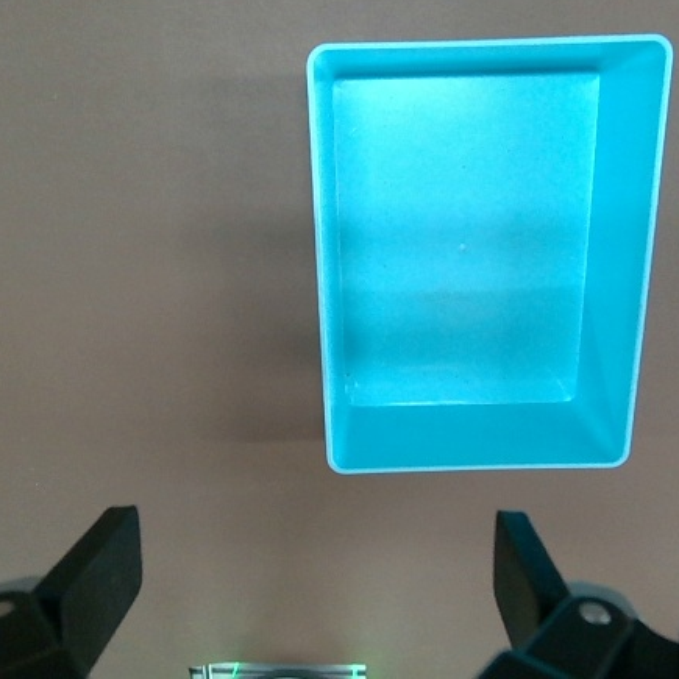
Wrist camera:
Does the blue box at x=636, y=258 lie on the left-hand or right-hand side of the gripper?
right
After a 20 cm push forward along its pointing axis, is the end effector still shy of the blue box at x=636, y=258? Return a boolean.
true
